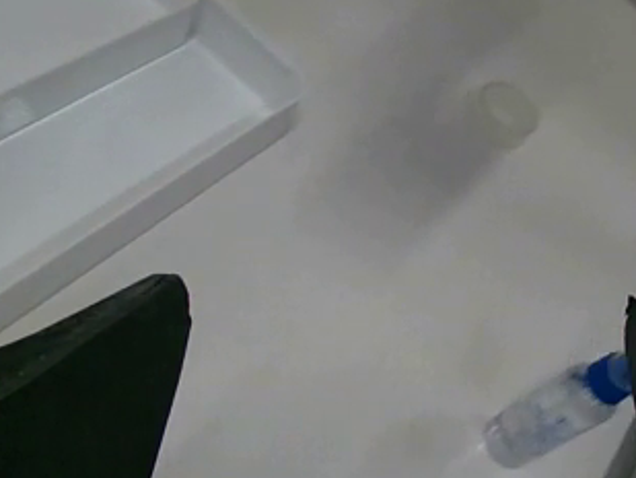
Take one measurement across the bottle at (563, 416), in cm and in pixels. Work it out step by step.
Physical size: about 3.0 cm
Endpoints: (545, 383), (574, 436)
Size in the image = sqrt((574 - 545)^2 + (436 - 383)^2) = 60 px
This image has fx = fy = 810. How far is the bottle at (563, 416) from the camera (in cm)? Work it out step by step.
Depth = focal length * physical size / size in the image = 810 * 3.0 / 60 = 40.5 cm
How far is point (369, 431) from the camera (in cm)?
42.7
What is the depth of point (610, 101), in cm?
71.2
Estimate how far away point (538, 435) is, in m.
0.43
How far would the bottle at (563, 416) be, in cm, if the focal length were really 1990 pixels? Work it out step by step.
Depth = focal length * physical size / size in the image = 1990 * 3.0 / 60 = 99.5 cm
